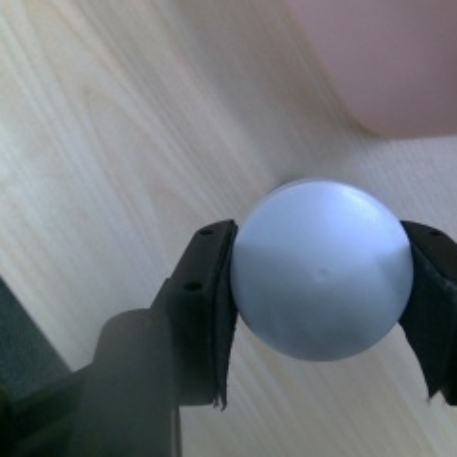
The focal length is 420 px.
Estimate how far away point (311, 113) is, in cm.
15.1
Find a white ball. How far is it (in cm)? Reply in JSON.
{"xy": [322, 271], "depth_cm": 8.3}
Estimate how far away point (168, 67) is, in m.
0.149
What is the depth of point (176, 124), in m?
0.152
